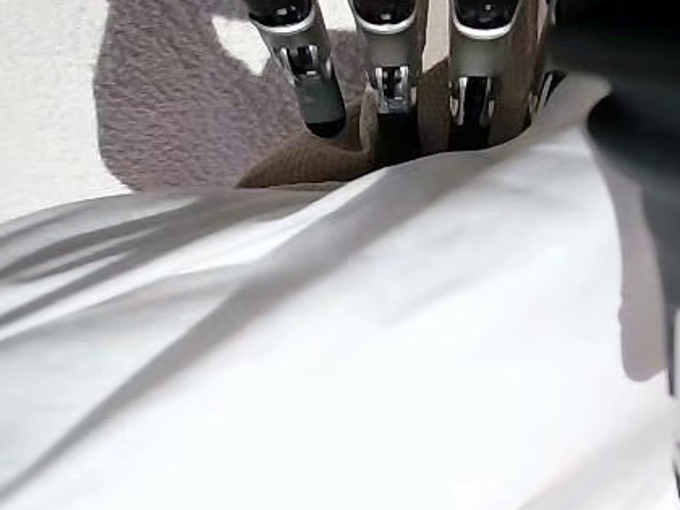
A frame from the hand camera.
- point [93, 208] distance from viewpoint: 13.8 centimeters.
- greater camera distance (point [303, 62], point [146, 23]): Point [146, 23].
- point [34, 42] distance from lens: 44.4 centimeters.
- point [141, 20] z-depth: 43.2 centimeters.
- sensor-to-point [5, 55] distance: 45.0 centimeters.
